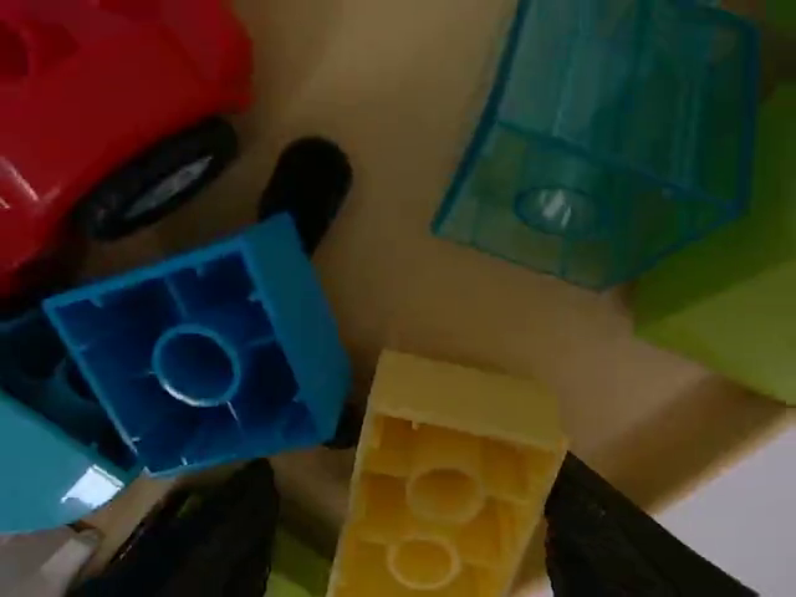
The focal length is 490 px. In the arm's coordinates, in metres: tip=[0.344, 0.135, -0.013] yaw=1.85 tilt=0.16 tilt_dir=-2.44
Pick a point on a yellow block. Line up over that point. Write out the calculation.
Yellow block: at (429, 499)
Spot straight below the gripper: (411, 479)
Error right in the picture ≈ 0.004 m
Error up in the picture ≈ 0.007 m (measured parallel to the ground, though from here the point appears below the landing spot)
Picture right, in the arm's axes = (cos(yaw), sin(yaw)) = (cos(1.85), sin(1.85)) = (-0.276, 0.961)
Picture up, in the arm's axes = (-sin(yaw), cos(yaw)) = (-0.961, -0.276)
Move = error right × picture right + error up × picture up = 0.004 × (-0.276, 0.961) + 0.007 × (-0.961, -0.276) = (-0.008, 0.002) m
Target = tip + move = (0.344, 0.135) + (-0.008, 0.002) = (0.336, 0.137) m
Distance to move = √((-0.008)² + 0.002²) = 0.008 m
Lined up before the move (within 0.02 m)? 0.008 < 0.02, so yes
